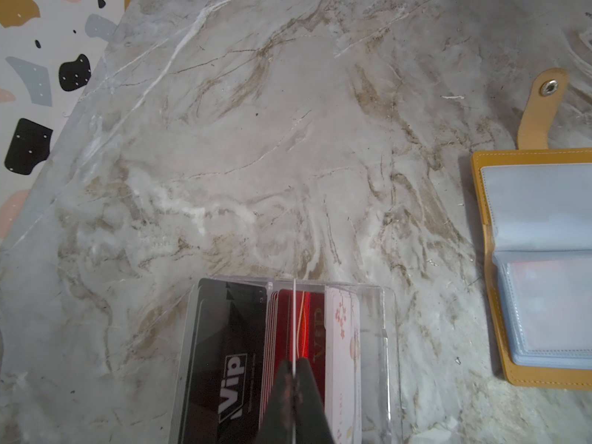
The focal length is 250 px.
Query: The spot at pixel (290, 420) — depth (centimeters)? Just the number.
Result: 6.6
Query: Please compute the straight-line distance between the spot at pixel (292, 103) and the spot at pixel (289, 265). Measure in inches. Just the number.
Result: 5.9
